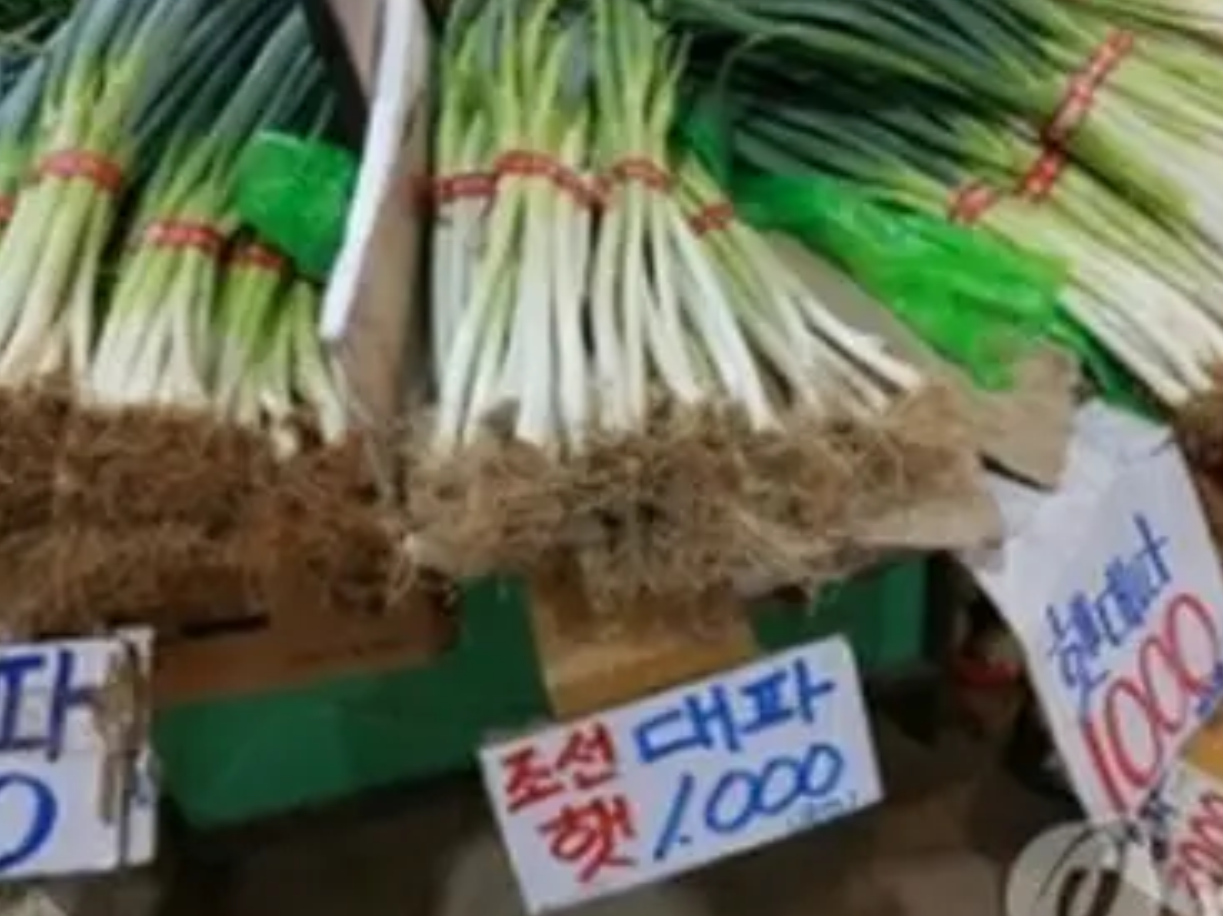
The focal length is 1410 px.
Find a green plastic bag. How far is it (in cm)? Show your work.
Pixel: (921, 271)
Endpoints: (751, 181), (1054, 338)
Span in the image = sqrt((1054 - 751)**2 + (338 - 181)**2) = 341 px
True span ~ 28.4 cm
Depth = focal length * true span / span in the image = 1410 * 28.4 / 341 = 117.4 cm
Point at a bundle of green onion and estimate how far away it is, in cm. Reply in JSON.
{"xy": [1041, 94], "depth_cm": 131.2}
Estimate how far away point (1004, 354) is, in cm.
112.5
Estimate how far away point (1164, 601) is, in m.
1.23
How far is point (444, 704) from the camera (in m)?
1.63
